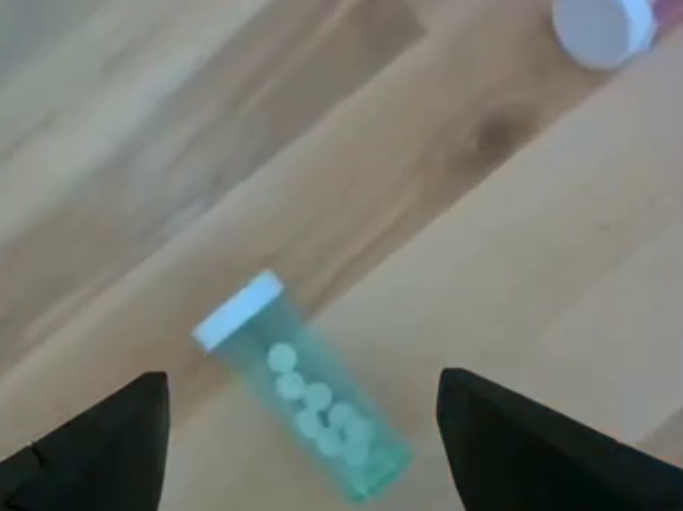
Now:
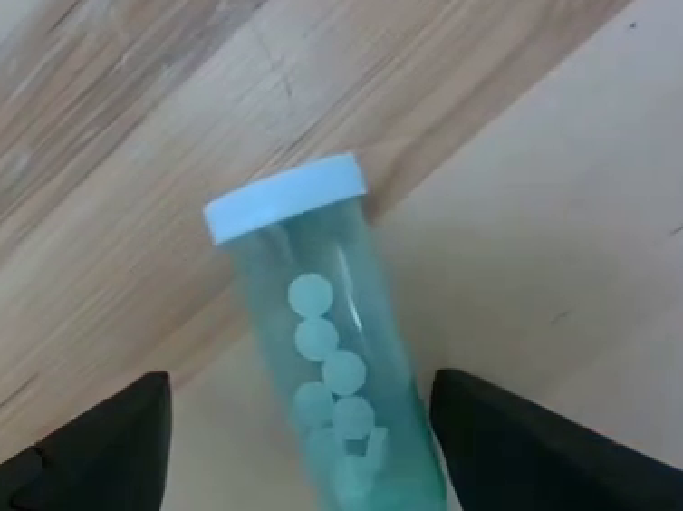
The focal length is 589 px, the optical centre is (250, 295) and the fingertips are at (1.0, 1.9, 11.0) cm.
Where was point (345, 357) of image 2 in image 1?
[315, 388]
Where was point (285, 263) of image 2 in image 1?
[255, 346]
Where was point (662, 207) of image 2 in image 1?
[479, 313]
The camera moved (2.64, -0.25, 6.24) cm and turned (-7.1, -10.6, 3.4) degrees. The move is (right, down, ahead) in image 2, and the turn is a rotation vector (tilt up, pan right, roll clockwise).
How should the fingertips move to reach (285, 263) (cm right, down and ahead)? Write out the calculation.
Same point in image 1: (255, 346)
Lens distortion: small
Without the rotation = (255, 346) rotated by (7.1, 10.6, -3.4) degrees = (366, 269)
Disparity in x = 366 − 285 = 81 px
Pixels from centre = 366 − 250 = 116 px
Depth = (focal length × move right − pixels from centre × move ahead) ÷ disparity = (589 × 2.64 − 116 × 6.24) ÷ 81 = (1554.96 − 723.84) ÷ 81 = 831.12 ÷ 81 = 10.3 cm
Right of the camera = (x − centre x) × depth ÷ focal length = (285 − 250) × 10.3 ÷ 589 = 0.6 cm
Down from the camera = (y − centre y) × depth ÷ focal length = (263 − 295) × 10.3 ÷ 589 = -0.6 cm
Offset = (right, down, depth) − fingertips = (0.6, -0.6, 10.3) − (1.0, 1.9, 11.0) = (-0.4, -2.5, -0.7) cm
Between the fingers? no
